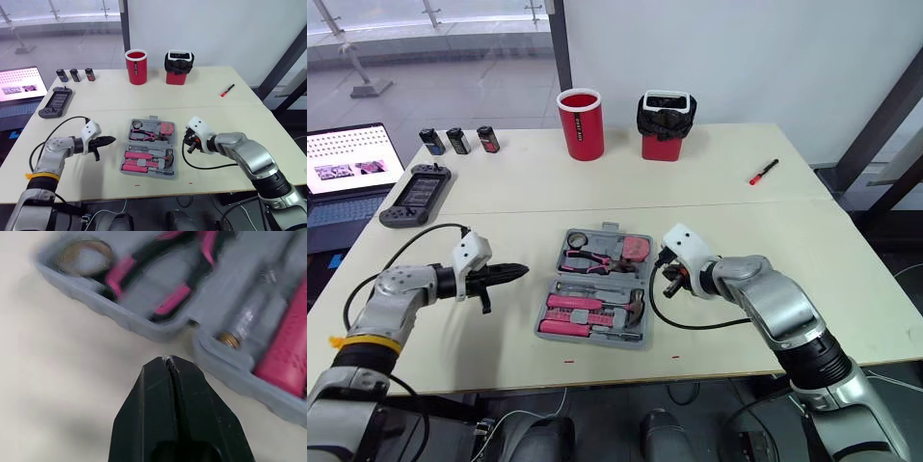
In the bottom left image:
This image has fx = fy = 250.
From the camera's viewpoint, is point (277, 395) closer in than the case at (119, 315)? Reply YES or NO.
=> YES
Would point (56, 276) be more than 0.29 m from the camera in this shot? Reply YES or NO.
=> NO
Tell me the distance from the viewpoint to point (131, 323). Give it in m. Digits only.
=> 0.157
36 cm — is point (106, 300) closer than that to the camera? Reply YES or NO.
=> YES
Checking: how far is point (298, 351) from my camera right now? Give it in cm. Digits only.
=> 13.6
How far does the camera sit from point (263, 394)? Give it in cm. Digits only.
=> 13.1
